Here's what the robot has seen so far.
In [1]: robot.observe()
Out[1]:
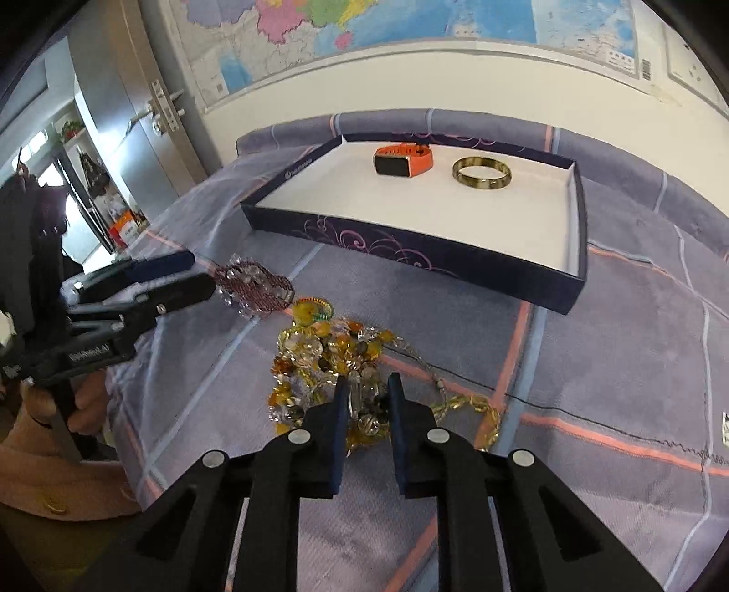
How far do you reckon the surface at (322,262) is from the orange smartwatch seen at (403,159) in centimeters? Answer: 14.0
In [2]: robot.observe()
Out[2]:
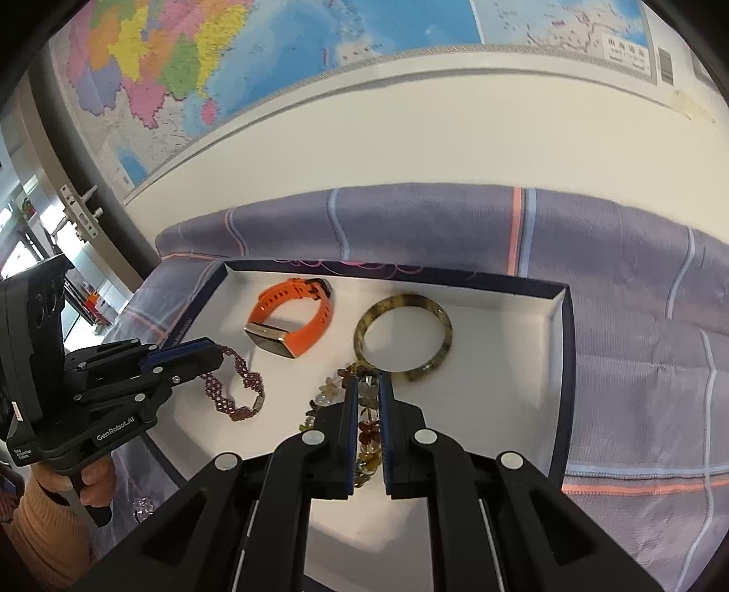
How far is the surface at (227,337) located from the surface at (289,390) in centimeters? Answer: 9.2
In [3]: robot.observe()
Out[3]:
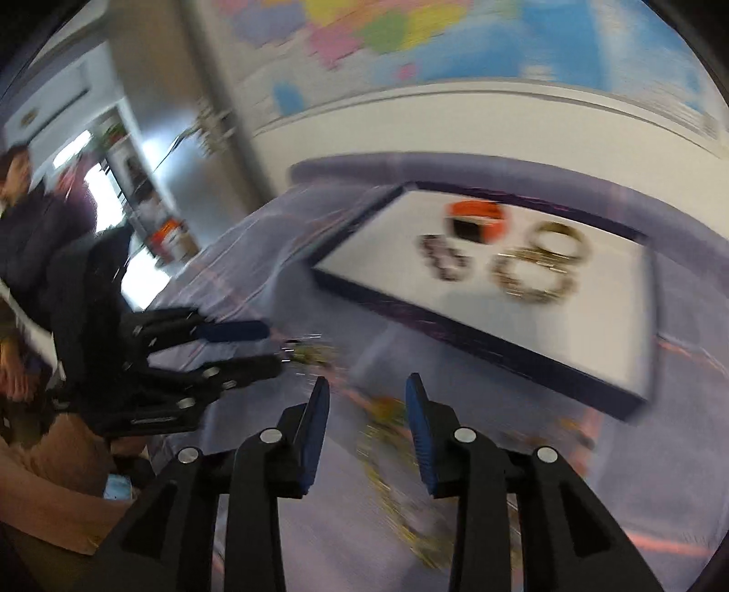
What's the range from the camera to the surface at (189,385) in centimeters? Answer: 13.0
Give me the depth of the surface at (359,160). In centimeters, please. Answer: 44.5
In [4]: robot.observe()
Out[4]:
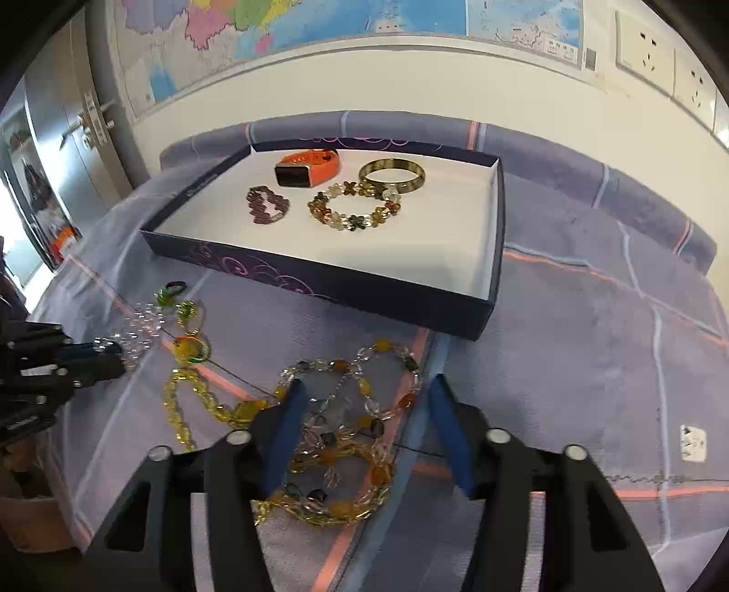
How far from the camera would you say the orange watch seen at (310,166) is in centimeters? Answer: 22.6
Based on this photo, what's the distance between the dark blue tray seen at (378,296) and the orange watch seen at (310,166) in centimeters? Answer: 16.4
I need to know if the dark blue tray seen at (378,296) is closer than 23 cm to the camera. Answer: yes
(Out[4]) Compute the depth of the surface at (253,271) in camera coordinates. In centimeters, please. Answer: 16.5
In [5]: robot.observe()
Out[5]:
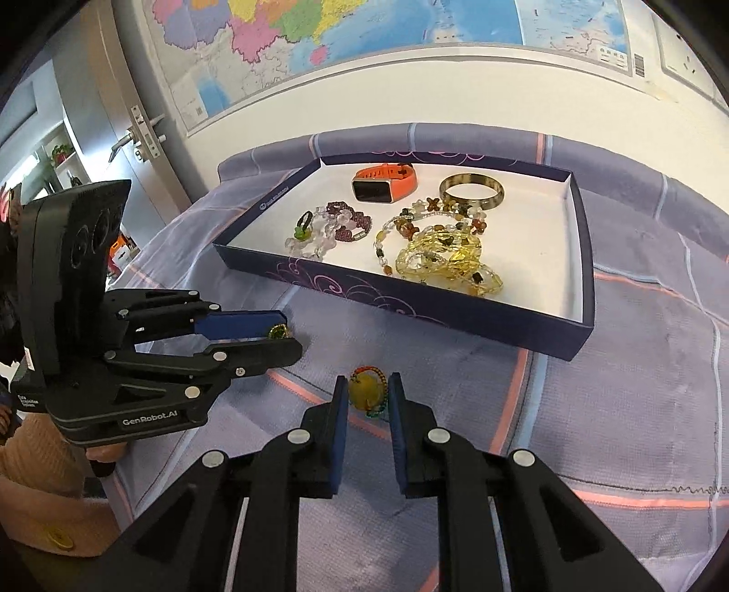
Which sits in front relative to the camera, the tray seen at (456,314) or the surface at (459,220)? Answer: tray seen at (456,314)
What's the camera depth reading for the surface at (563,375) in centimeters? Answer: 11.6
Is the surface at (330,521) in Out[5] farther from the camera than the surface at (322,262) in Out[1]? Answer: no
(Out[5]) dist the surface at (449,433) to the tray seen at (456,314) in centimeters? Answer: 7.4
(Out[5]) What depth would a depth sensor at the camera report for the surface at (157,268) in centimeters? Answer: 31.2
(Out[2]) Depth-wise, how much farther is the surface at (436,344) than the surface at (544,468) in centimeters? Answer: 7.0
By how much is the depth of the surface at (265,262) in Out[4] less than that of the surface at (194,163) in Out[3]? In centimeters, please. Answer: 47.8
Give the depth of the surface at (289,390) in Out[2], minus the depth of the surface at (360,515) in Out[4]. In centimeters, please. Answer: 8.5
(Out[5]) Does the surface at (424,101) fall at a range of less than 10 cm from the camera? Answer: no
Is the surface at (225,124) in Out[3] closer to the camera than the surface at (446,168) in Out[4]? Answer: no
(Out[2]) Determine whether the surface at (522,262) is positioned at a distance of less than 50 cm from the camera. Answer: yes
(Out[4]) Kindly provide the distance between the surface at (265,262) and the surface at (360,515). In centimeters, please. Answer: 13.7
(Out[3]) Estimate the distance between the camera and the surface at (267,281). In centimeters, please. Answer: 30.8
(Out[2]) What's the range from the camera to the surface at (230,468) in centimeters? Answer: 6.2
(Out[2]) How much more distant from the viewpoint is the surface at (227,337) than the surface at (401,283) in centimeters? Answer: 4.4
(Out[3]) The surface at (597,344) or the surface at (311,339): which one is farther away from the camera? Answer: surface at (311,339)
